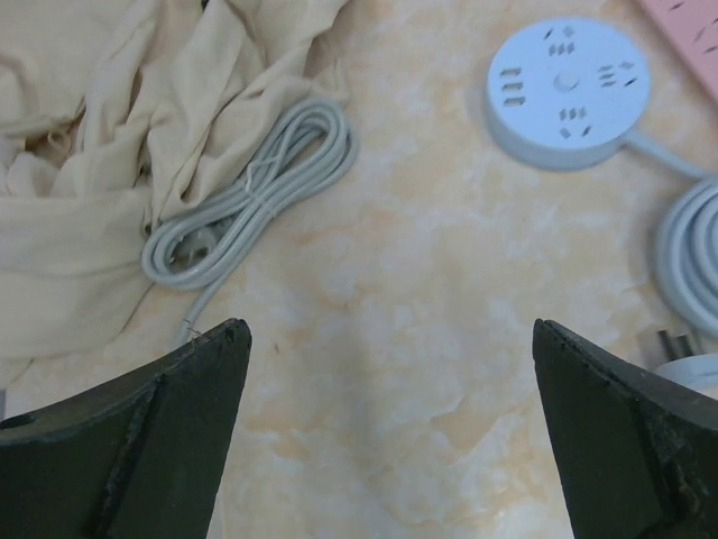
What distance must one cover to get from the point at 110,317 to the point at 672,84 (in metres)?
0.44

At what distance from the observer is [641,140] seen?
31.2cm

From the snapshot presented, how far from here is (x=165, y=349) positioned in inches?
14.07

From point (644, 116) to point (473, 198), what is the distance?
0.14m

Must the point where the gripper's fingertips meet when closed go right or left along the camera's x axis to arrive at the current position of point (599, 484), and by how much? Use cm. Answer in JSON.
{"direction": "right", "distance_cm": 4.2}

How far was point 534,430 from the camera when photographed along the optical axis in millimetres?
290

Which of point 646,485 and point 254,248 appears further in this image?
point 254,248

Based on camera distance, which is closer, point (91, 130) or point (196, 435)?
point (196, 435)

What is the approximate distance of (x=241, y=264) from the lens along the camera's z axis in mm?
366

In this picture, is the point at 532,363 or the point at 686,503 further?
the point at 532,363

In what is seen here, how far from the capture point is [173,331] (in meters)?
0.36

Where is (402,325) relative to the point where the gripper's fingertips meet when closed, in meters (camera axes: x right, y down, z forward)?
(0.020, 0.018, 0.178)

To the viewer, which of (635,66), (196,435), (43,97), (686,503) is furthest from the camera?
(43,97)

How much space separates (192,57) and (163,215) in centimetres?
10.2

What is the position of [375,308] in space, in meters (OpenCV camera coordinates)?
(0.012, 0.027, 0.334)

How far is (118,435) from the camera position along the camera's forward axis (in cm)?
8.0

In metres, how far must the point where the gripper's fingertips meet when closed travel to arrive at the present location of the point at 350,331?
0.19

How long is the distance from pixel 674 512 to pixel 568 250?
26.5 centimetres

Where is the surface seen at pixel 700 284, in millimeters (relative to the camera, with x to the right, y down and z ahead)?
(197, 9, 265)

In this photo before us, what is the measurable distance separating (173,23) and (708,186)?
37.8cm

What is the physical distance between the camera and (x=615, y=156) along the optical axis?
33.0 cm

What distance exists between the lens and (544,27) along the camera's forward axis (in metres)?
0.34

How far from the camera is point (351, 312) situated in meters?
0.34

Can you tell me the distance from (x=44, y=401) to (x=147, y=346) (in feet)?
0.28

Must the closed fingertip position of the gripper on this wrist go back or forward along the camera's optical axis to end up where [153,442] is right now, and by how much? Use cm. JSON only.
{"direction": "back", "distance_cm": 5.8}

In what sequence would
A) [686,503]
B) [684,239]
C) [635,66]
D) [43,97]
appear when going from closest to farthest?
1. [686,503]
2. [684,239]
3. [635,66]
4. [43,97]

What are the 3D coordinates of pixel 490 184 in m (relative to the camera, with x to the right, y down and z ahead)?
(0.095, -0.061, 0.343)
